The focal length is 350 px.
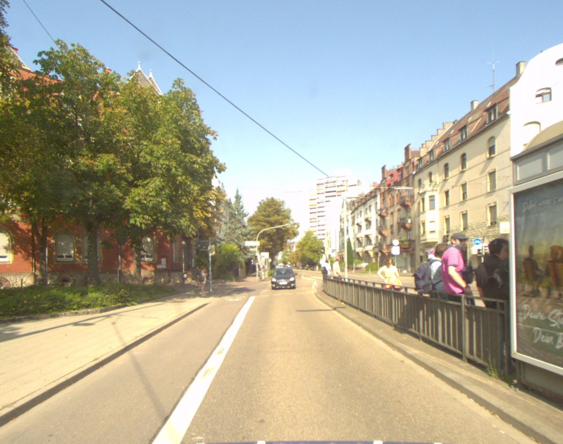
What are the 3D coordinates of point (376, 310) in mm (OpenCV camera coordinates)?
(2380, 2291, 8728)

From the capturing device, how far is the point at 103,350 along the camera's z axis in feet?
21.2

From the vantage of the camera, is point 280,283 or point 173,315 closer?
point 173,315

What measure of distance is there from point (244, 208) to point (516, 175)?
1889 inches

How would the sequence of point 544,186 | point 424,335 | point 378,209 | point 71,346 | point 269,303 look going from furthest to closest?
point 378,209, point 269,303, point 71,346, point 424,335, point 544,186

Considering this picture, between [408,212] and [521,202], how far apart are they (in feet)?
188

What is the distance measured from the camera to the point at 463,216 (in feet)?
138

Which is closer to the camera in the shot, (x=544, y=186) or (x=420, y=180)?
(x=544, y=186)

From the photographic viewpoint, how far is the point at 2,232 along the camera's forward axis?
23992 mm

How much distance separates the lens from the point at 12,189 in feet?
32.0

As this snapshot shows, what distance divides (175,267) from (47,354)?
2741cm

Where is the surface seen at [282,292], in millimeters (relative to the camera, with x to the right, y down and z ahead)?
(-27, 4509, 21397)

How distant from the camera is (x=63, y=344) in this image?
6.84 metres

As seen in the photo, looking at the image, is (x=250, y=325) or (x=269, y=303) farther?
(x=269, y=303)

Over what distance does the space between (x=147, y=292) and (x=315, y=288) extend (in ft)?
40.5

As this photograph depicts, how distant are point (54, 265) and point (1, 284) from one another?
364 cm

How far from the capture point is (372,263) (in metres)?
69.7

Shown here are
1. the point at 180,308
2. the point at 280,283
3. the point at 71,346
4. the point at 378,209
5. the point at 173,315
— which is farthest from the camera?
the point at 378,209

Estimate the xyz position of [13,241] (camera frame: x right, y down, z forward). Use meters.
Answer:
(-19.85, 1.46, 24.28)

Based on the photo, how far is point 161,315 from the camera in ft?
37.2

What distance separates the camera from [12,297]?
33.4 ft

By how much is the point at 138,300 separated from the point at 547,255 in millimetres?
13967

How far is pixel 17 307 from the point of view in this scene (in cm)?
871
